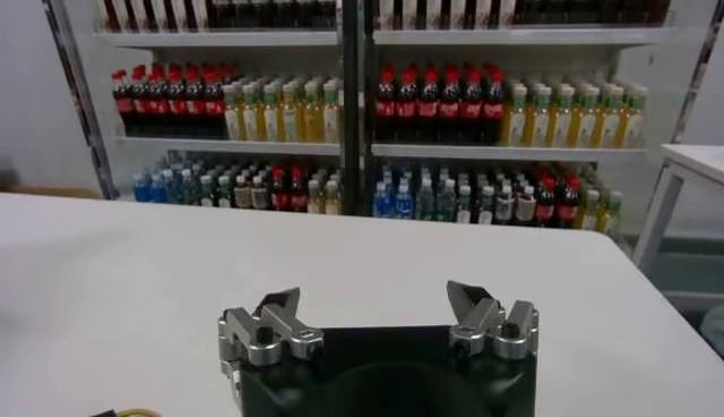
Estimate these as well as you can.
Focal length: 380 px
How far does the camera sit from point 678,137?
I'd say 107.2 cm.

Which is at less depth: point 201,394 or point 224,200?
Point 201,394.

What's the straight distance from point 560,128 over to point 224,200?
About 122.0 cm, straight-line.

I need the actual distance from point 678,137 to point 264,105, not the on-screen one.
I get 130.8 cm.

